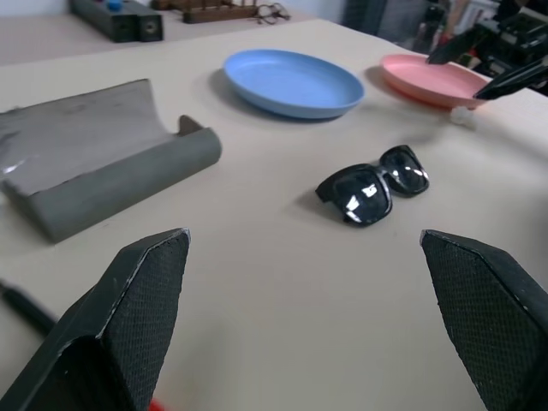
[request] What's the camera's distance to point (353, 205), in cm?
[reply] 25.4cm.
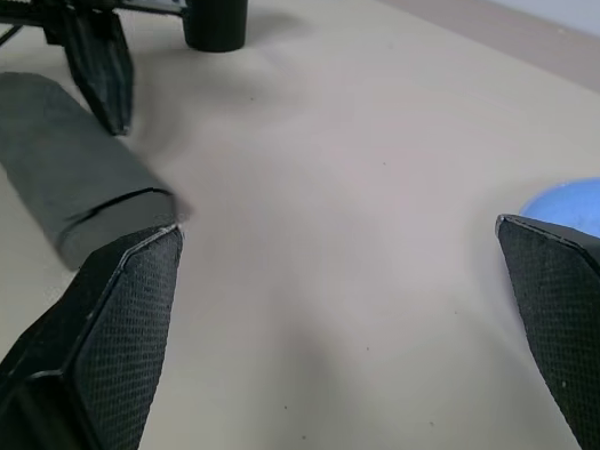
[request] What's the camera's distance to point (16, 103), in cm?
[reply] 26.0cm.
